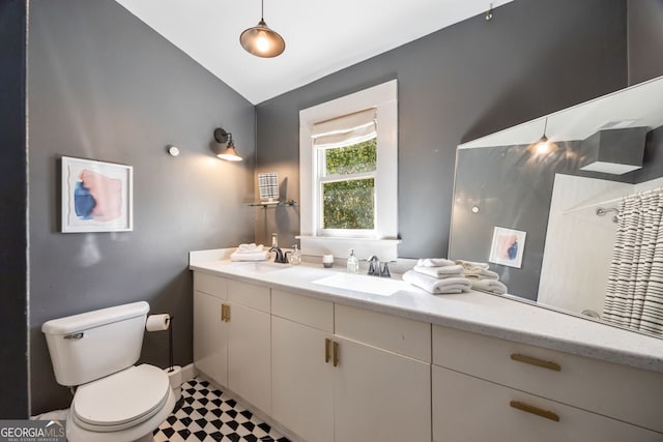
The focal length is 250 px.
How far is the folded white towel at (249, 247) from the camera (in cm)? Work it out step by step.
Edge pixels: (236, 248), (264, 248)
Physical size ≈ 24.8 cm
Size in pixels = 264 - 236 = 28 px
Distance from the camera = focal length × physical size / size in pixels = 250 × 24.8 / 28 = 221.4 cm
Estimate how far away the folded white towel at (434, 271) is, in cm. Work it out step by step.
Edge pixels: (412, 270), (462, 268)
Physical size ≈ 26.3 cm
Size in pixels = √((462 - 412)² + (270 - 268)²) = 50 px
Distance from the camera = focal length × physical size / size in pixels = 250 × 26.3 / 50 = 131.5 cm
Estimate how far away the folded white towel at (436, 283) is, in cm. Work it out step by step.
Edge pixels: (402, 278), (471, 288)
Physical size ≈ 34.9 cm
Size in pixels = √((471 - 402)² + (288 - 278)²) = 70 px
Distance from the camera = focal length × physical size / size in pixels = 250 × 34.9 / 70 = 124.6 cm
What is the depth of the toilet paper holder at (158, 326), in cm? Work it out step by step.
Edge pixels: (168, 313), (169, 371)
Physical size ≈ 39.5 cm
Size in pixels = √((169 - 168)² + (371 - 313)²) = 58 px
Distance from the camera = focal length × physical size / size in pixels = 250 × 39.5 / 58 = 170.3 cm
